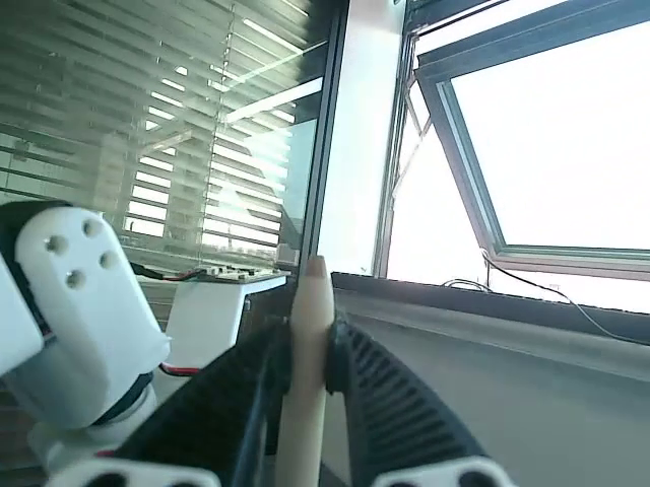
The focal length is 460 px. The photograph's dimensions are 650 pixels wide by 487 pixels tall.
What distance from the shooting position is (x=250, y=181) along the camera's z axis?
2.469 ft

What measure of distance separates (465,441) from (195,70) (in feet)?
2.315

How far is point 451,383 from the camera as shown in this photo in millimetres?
567

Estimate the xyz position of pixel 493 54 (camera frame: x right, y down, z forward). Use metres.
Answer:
(0.244, -0.300, 0.726)

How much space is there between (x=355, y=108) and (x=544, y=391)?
21.06 inches

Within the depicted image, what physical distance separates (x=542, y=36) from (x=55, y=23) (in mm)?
669

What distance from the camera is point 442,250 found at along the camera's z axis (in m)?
0.863

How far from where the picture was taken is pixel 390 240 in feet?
2.758

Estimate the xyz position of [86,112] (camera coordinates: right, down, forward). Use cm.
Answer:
(-33.7, -17.7, 61.6)

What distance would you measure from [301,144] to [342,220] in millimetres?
149

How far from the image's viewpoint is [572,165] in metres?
0.713

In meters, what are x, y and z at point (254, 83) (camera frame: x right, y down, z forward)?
(-0.134, -0.257, 0.733)

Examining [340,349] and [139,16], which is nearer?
[340,349]

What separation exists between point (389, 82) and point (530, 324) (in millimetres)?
521

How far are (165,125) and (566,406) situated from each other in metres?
0.625

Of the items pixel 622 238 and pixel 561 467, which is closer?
pixel 561 467

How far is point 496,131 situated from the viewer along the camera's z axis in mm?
798

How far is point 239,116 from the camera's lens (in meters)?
0.729

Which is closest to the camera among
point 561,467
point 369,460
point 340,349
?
point 369,460

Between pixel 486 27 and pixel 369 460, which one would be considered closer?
pixel 369 460

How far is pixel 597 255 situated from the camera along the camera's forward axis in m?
0.718

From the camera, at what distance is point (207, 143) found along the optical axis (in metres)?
0.710

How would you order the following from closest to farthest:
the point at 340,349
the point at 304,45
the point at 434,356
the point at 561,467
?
the point at 340,349 < the point at 561,467 < the point at 434,356 < the point at 304,45
